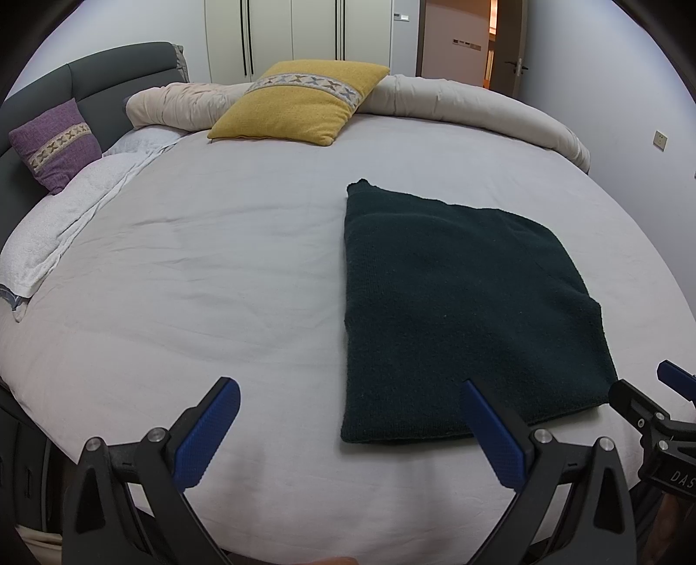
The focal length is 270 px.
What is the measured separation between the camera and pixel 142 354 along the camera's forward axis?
0.191 meters

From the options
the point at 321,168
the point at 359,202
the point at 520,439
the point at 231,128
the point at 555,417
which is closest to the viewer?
the point at 520,439

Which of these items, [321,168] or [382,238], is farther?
[321,168]

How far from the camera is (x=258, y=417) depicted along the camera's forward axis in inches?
6.47

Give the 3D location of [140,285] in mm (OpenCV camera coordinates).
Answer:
(-251, -18, 250)

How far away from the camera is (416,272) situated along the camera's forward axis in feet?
0.654

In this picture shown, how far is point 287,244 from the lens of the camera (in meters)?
0.283

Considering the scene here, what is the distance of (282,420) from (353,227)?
0.179 meters

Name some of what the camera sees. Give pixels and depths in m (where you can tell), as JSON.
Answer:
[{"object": "grey headboard", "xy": [109, 83]}, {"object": "rolled beige duvet", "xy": [470, 104], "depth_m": 0.612}, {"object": "dark green knitted garment", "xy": [457, 304], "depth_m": 0.180}, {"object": "white towel", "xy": [65, 217]}, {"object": "white bed sheet", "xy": [209, 278], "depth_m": 0.253}, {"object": "purple cushion", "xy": [55, 144]}]

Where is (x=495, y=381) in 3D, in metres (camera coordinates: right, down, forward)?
(0.096, 0.053, 0.147)

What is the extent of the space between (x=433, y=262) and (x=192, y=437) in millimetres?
199

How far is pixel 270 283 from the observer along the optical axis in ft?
0.807

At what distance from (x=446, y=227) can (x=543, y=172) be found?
0.524 m

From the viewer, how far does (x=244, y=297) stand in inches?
9.25

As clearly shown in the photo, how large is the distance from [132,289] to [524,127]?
1.099 meters

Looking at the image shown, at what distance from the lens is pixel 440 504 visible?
4.85 inches

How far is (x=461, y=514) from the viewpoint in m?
0.117

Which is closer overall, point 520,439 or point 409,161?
point 520,439
